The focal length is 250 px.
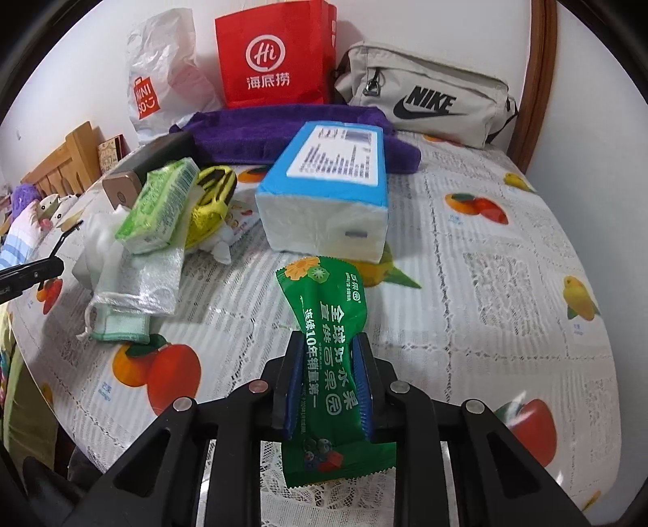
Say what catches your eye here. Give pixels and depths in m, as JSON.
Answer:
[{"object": "grey Nike pouch", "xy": [425, 97], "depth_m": 0.341}, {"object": "green snack packet", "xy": [328, 324], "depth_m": 0.118}, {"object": "blue tissue pack", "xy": [328, 190], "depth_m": 0.152}, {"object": "green tissue pack", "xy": [158, 206], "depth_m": 0.132}, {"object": "tabletop", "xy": [486, 283], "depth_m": 0.173}, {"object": "purple towel", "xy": [283, 129], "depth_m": 0.380}]

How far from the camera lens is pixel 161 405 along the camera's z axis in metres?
0.112

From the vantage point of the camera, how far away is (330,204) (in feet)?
0.496

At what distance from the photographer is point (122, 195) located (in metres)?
0.214

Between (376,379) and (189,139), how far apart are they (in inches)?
13.80

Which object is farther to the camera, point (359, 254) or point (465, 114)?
point (465, 114)

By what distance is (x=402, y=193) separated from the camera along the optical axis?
25.3 centimetres

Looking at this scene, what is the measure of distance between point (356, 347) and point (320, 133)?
200 millimetres

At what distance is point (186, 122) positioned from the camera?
0.404 metres

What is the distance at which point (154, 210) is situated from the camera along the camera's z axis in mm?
130

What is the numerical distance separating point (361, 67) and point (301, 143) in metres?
0.329

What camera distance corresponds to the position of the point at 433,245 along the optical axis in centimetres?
20.2

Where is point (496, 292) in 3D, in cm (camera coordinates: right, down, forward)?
(13.4, 1.4, 16.8)

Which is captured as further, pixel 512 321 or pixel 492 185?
pixel 492 185

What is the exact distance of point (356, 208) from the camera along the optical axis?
0.151m

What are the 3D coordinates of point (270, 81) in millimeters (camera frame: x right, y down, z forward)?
(-117, -388, 376)

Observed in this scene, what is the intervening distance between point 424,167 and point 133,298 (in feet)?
1.166
